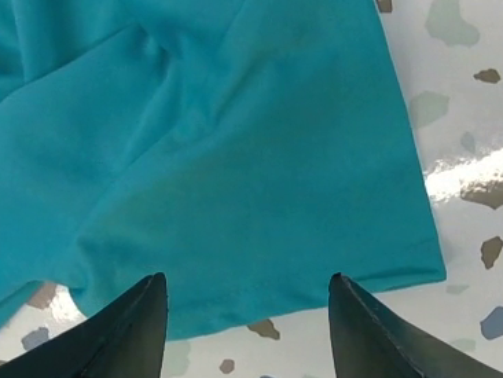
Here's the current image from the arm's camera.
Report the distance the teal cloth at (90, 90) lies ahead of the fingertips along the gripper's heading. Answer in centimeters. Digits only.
8.9

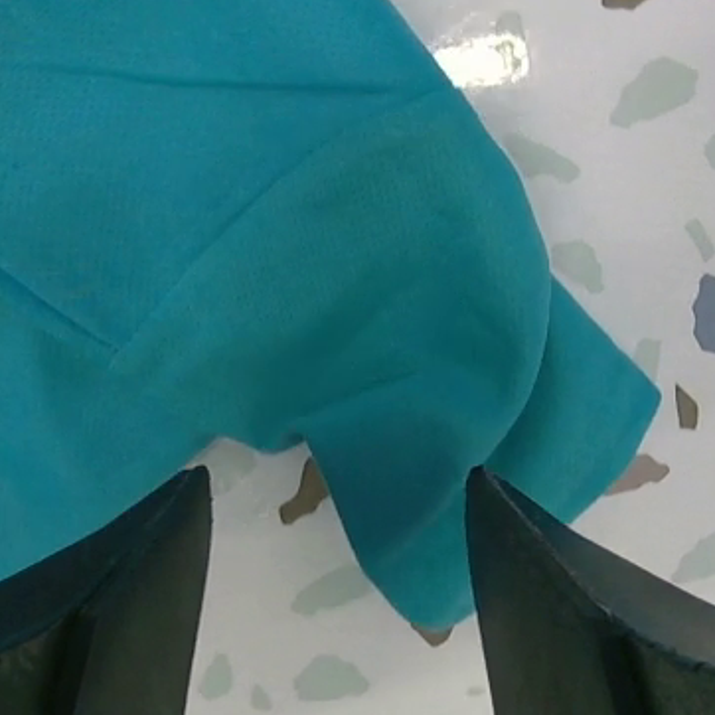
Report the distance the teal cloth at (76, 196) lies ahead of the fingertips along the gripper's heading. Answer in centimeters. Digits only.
4.9

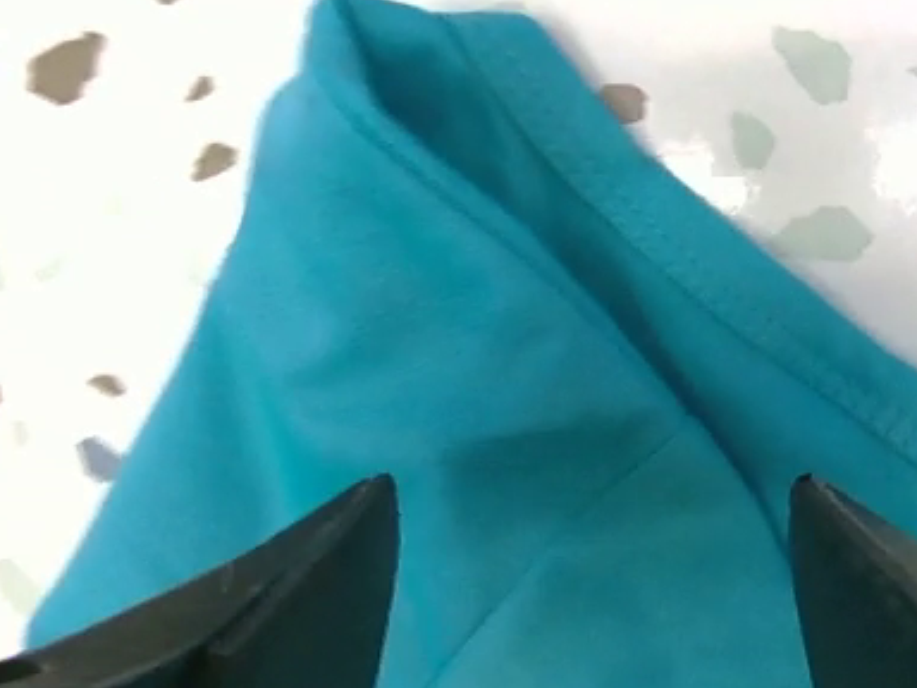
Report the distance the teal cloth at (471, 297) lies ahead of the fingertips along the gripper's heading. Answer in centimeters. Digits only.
3.7

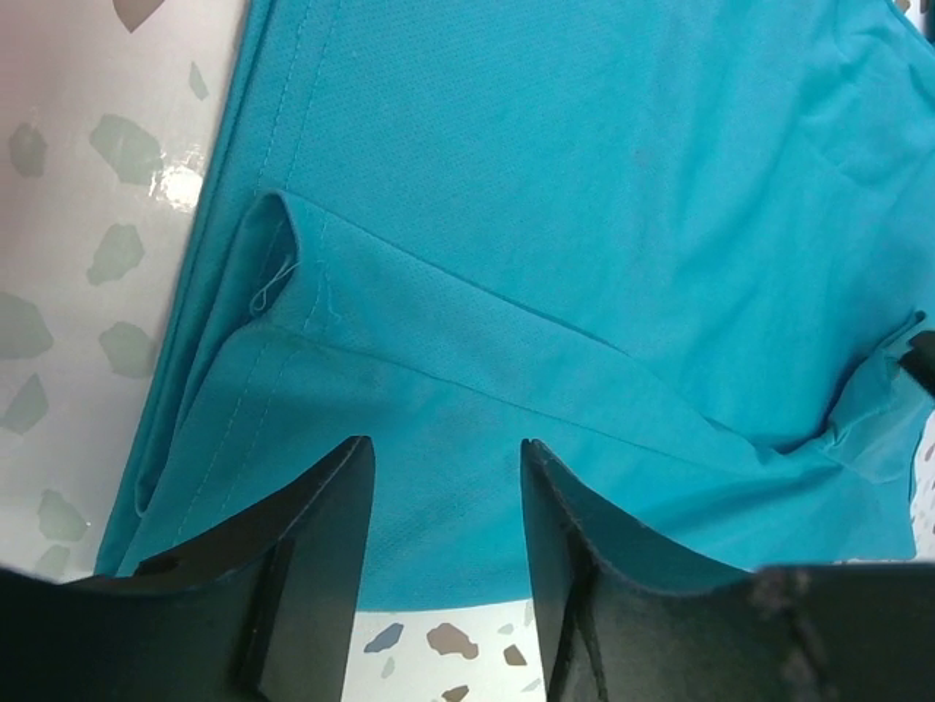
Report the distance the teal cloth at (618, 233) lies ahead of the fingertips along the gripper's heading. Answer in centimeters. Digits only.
11.2

